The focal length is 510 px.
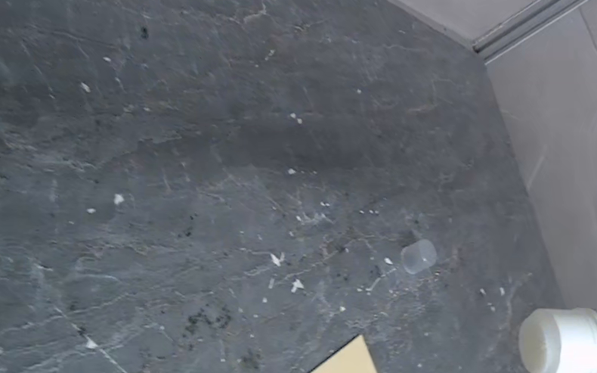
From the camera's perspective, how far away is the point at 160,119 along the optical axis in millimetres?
386

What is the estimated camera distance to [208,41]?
438 millimetres

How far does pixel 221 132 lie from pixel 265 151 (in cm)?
3.9

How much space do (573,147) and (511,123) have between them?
0.407 feet

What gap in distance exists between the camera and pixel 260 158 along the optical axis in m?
0.429

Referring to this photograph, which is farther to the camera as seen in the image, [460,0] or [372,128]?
[460,0]

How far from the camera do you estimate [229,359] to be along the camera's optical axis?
35.2cm

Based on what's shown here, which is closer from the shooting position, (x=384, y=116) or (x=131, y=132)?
(x=131, y=132)

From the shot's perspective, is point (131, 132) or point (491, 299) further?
point (491, 299)

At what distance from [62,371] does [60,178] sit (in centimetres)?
9.6

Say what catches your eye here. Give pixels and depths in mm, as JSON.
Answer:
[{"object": "small cap", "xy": [417, 256], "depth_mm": 482}]

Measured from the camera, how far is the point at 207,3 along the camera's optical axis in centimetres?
45.3

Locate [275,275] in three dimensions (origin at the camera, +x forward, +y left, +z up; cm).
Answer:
(39.7, 1.2, -6.0)

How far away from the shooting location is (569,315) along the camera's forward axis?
0.164 meters

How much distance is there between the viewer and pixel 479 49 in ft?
2.838

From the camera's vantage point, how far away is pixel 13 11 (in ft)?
1.158

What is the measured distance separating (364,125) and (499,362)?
0.287 meters

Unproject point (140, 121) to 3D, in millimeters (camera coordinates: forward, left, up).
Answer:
(376, 97, 42)
